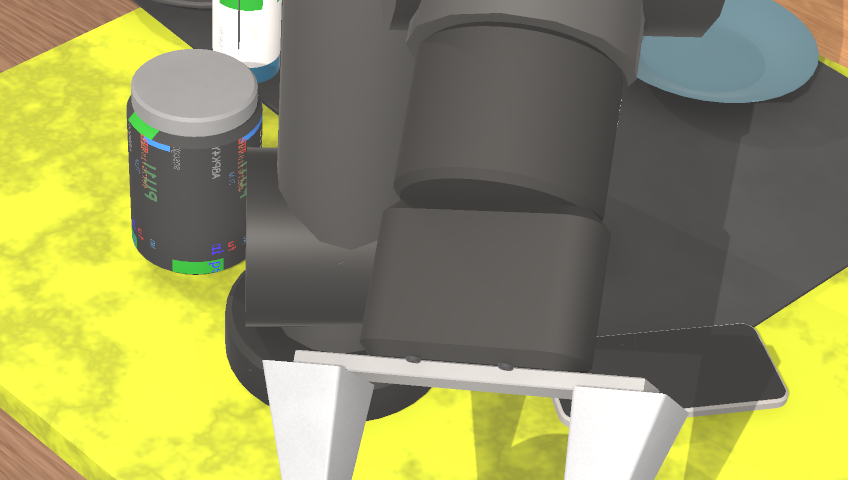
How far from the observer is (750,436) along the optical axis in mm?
1046

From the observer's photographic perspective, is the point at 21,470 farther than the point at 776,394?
Yes

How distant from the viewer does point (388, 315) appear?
571mm

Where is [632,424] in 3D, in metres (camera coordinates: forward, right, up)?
(0.526, 0.066, -0.058)

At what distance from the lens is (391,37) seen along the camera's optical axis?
857mm

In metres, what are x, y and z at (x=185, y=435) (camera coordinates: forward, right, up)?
(1.009, -0.145, -0.118)

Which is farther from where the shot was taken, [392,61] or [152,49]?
[152,49]

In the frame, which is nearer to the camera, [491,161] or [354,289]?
[491,161]

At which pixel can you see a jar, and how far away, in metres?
[191,158], 1.048 metres

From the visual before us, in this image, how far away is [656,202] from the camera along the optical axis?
1215 millimetres

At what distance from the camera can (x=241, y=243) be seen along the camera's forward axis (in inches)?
43.84

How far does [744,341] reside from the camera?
1096 millimetres

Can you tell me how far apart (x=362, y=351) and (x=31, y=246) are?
0.258 metres

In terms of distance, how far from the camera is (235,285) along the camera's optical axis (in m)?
1.065

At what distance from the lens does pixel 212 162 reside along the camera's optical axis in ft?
3.456

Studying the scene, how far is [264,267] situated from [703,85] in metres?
0.503

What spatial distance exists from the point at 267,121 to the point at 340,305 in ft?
1.020

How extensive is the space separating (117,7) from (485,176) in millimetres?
2119
